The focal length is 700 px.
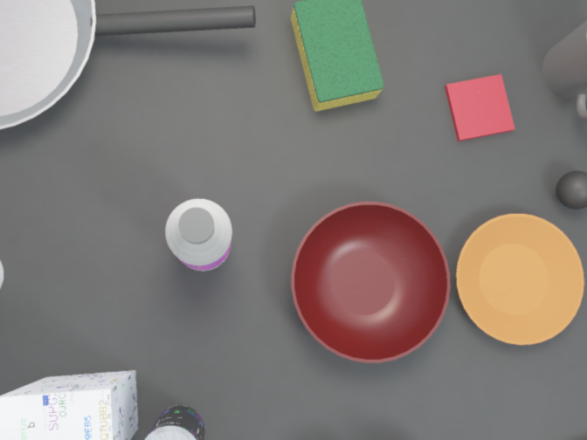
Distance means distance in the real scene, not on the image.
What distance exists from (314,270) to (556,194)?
0.283 m

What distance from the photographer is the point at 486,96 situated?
0.802 metres

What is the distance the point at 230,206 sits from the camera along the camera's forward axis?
0.767 metres

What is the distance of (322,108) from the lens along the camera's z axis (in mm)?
782

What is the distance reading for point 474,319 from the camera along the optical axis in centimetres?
75.6

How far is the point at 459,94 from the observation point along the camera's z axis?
31.47 inches

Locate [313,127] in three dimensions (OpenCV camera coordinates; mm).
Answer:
(22, -104, 787)

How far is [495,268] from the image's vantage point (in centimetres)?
78.3

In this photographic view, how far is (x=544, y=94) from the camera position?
2.682 feet

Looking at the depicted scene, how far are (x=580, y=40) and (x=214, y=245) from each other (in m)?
0.436

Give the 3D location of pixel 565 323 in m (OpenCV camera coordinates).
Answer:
(0.293, 0.111, 0.765)

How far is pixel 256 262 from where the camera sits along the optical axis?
0.763 m

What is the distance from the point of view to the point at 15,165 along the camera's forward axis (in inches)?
29.53

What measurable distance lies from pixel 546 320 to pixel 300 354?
0.270 meters

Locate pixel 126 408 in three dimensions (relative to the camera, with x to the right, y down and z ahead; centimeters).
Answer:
(-15.6, 17.6, 65.4)

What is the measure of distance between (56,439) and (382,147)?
45.0cm
